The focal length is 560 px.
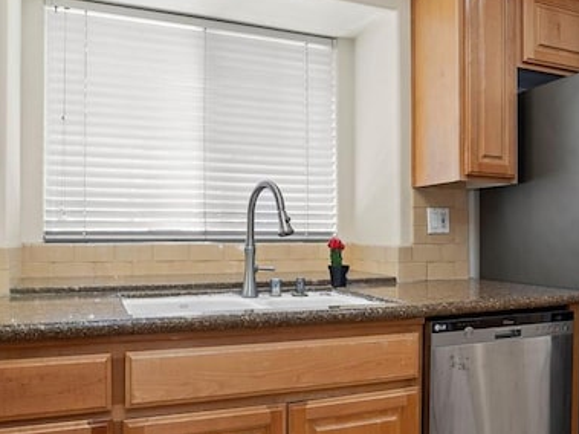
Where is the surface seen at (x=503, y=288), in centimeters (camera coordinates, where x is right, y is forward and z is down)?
(85, 216, 28)

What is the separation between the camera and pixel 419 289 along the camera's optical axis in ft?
7.12

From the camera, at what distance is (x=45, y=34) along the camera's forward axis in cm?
232

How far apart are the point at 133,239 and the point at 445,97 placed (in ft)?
4.70

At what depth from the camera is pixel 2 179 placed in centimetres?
191

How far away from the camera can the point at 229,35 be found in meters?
2.59

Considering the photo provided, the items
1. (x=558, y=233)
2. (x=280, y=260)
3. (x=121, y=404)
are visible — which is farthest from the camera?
(x=280, y=260)

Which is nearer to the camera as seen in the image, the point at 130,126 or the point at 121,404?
the point at 121,404

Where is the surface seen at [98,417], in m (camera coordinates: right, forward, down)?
(-0.48, 1.40, 0.51)

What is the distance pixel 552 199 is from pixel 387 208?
698 mm

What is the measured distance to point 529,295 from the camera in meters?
1.90

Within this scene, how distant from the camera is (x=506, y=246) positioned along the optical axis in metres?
2.40

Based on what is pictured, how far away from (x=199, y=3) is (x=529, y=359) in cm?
190

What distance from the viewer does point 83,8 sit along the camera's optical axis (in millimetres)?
2369

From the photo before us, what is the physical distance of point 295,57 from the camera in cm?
271

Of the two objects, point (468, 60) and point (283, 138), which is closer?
point (468, 60)

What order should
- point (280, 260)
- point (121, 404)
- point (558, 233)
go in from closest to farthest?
point (121, 404) → point (558, 233) → point (280, 260)

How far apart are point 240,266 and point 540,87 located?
1459 millimetres

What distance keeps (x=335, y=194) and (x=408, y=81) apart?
2.08 ft

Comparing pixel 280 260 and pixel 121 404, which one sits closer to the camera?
pixel 121 404

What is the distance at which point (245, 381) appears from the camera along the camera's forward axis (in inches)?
59.2

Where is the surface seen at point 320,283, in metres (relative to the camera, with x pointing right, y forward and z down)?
(0.13, 2.33, 0.28)

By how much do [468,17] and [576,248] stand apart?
1.00 meters
